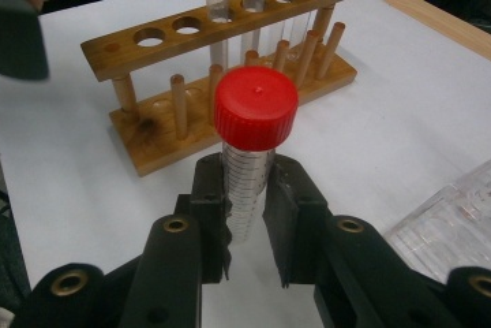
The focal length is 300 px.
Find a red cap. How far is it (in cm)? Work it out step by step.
Location: (255, 93)
Opposite edges: (254, 151), (258, 68)
Size in pixels = √((258 - 254)² + (151 - 68)²) = 83 px
Physical size ≈ 1.8 cm
Distance from the camera = focal length × physical size / size in pixels = 300 × 1.8 / 83 = 6.5 cm
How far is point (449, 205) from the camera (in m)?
0.158
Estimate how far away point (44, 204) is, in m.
0.226
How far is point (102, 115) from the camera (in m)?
0.281
